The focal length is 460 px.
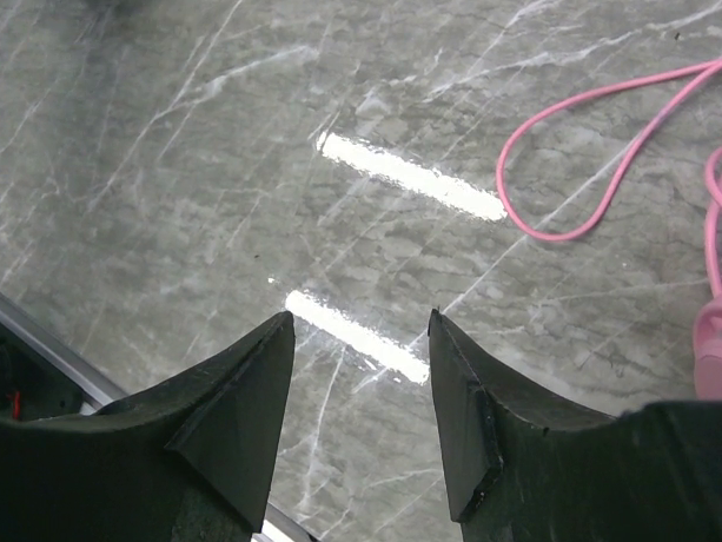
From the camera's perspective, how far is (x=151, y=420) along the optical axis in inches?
2.56

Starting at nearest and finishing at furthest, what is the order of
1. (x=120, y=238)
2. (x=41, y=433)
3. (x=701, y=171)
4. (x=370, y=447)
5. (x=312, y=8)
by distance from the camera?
(x=41, y=433), (x=701, y=171), (x=370, y=447), (x=312, y=8), (x=120, y=238)

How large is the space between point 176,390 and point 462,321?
225 millimetres

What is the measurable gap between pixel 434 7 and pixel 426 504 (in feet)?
1.069

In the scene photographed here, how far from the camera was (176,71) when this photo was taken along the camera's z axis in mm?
389

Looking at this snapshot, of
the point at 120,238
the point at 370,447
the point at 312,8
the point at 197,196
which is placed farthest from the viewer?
the point at 120,238

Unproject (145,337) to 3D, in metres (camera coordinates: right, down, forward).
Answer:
(-0.178, 0.055, 0.388)

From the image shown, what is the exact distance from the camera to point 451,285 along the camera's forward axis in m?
0.293

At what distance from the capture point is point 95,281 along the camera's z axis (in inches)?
16.24

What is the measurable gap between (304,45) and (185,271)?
198mm

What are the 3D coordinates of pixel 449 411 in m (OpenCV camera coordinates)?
(0.020, 0.032, 0.105)

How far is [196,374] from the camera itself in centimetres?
9.6

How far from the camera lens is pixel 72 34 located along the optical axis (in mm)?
440

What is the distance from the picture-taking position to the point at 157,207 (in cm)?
38.9

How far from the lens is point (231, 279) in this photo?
0.357m

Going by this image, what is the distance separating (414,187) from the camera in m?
0.306

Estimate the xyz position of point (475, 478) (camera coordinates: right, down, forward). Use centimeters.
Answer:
(1.9, 3.5, 7.8)

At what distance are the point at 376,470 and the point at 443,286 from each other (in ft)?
0.426

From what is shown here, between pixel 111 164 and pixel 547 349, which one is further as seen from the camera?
pixel 111 164

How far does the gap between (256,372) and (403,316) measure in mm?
207

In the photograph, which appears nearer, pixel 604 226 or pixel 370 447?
pixel 604 226

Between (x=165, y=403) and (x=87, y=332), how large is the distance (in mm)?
396
